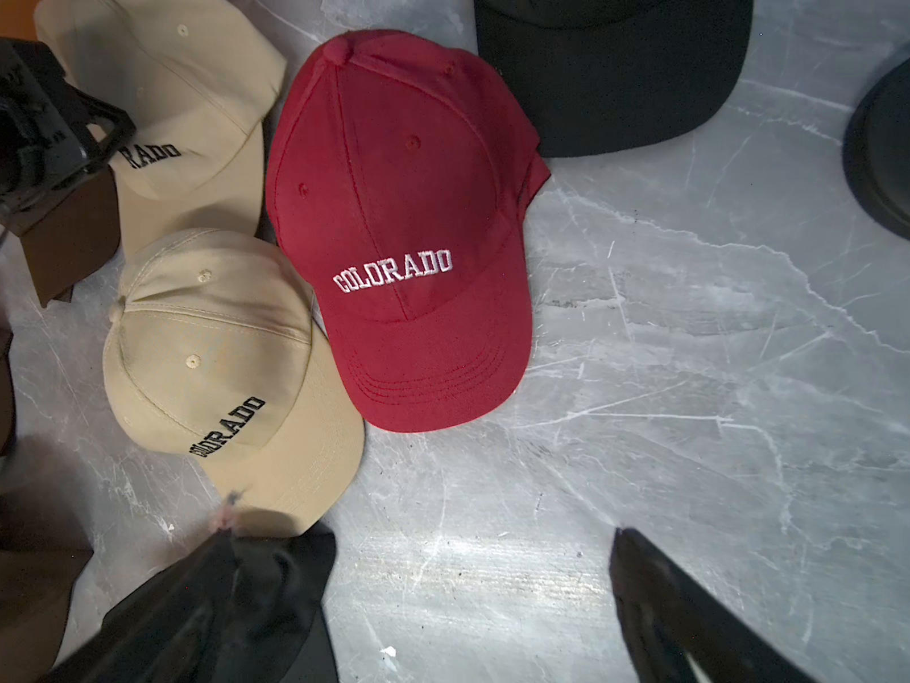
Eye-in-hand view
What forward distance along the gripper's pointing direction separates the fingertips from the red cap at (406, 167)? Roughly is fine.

7 in.

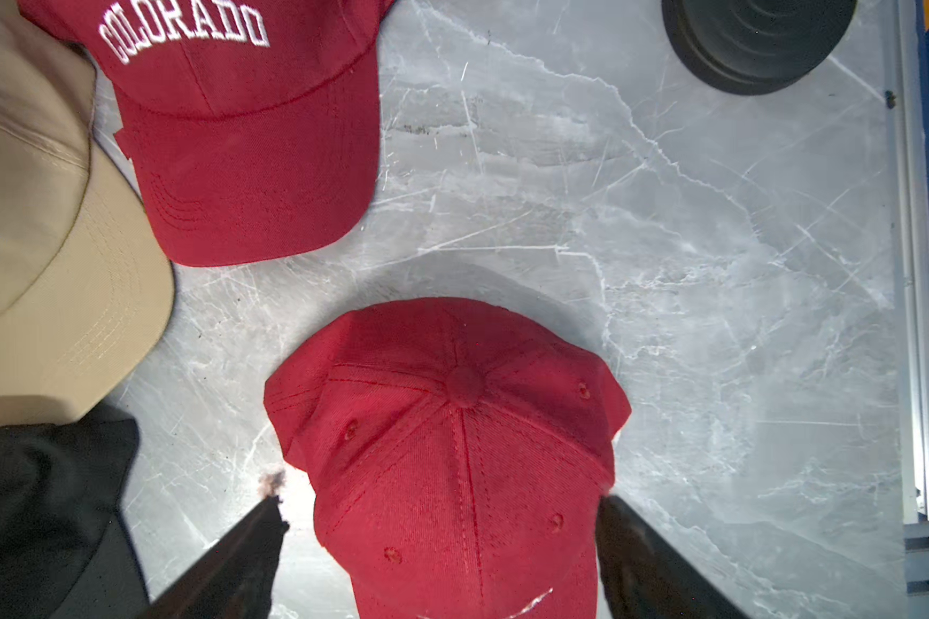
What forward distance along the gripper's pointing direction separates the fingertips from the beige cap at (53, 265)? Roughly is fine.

6 in.

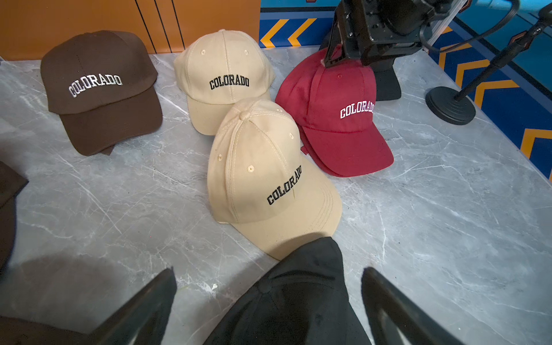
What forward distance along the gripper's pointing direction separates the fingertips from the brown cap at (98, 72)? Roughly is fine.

12 in.

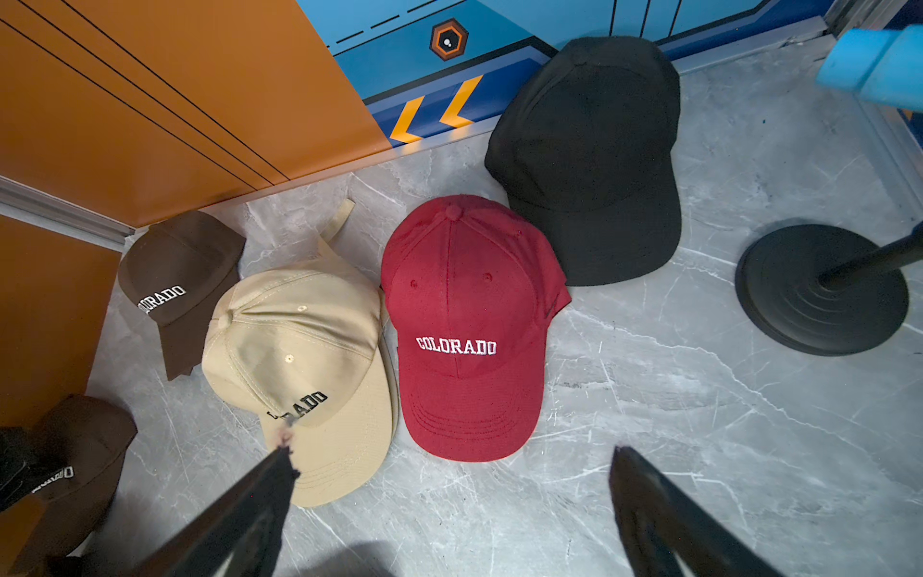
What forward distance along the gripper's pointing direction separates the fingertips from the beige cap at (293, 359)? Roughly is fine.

8 in.

